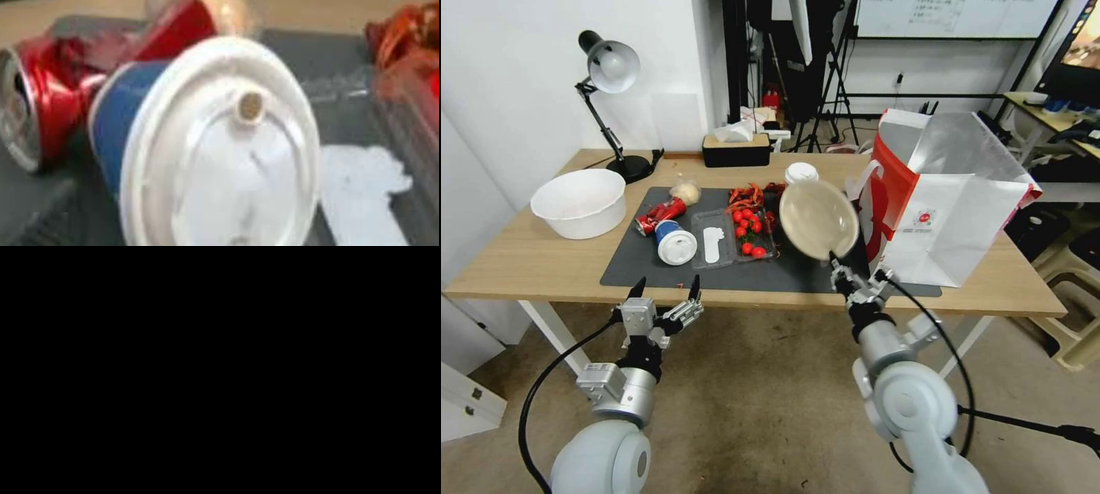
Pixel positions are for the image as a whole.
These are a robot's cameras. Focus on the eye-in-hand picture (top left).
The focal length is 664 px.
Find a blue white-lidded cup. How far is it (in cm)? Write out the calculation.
Position in the image: (199, 169)
Opposite edges: (117, 206), (320, 150)
Size in the image = sqrt((320 - 117)^2 + (206 - 150)^2) = 211 px
True size ≈ 8.9 cm
Distance = focal length * true size / size in the image = 664 * 8.9 / 211 = 28.0 cm
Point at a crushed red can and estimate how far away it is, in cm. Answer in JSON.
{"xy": [57, 80], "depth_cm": 35.7}
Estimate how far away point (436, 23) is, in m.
0.529
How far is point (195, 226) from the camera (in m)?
0.262
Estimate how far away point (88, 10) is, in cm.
59.7
